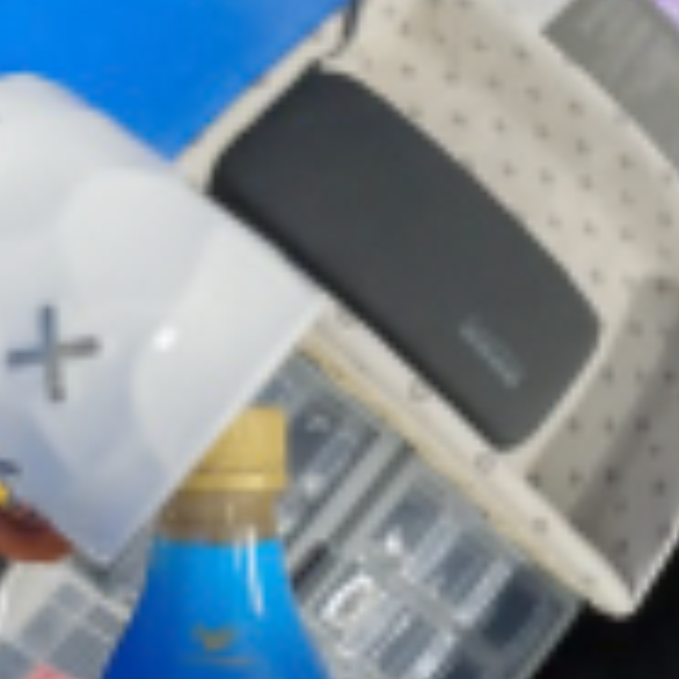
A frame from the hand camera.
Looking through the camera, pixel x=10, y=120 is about 0.089 metres away.
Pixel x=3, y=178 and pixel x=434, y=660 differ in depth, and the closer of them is pixel x=3, y=178.
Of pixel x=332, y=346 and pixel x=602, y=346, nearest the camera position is pixel x=332, y=346.
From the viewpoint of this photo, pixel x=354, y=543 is 0.308 metres away.
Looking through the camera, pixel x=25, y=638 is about 0.218 metres away.
